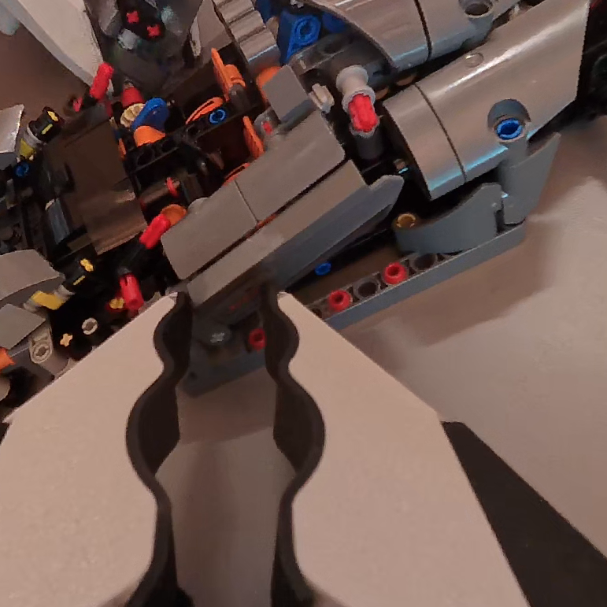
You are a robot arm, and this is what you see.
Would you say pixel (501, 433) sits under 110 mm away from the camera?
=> no
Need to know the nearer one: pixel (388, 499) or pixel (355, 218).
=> pixel (388, 499)
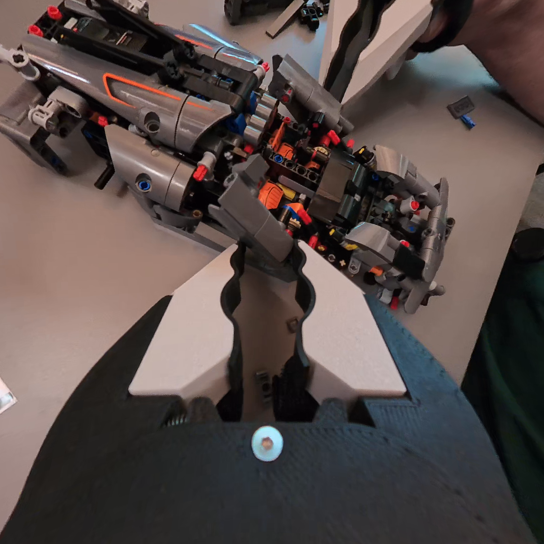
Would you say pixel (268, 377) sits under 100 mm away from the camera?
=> no
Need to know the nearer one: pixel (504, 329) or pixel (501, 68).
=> pixel (504, 329)
